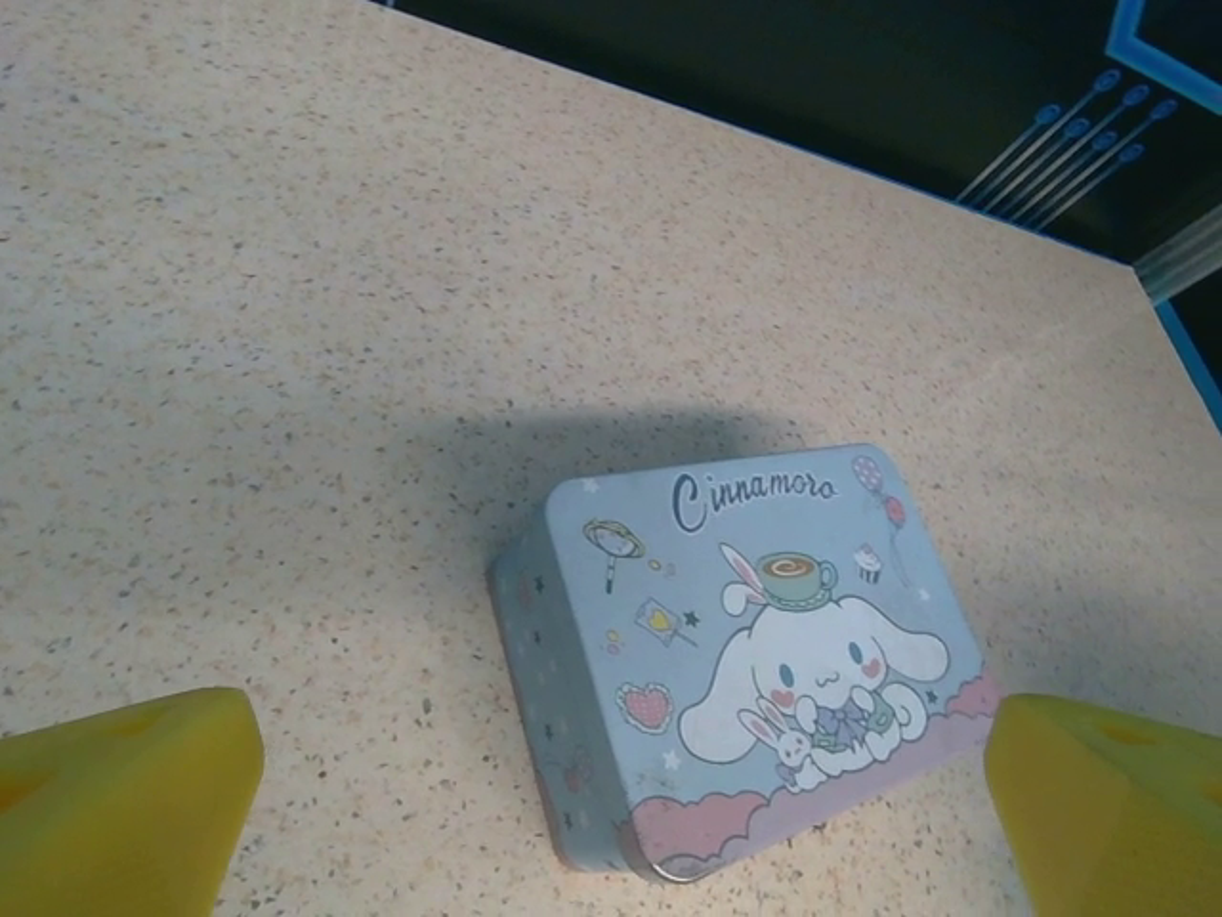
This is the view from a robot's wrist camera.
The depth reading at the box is 25.4 cm.
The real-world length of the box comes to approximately 18.4 cm.
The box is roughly 12.7 cm across.
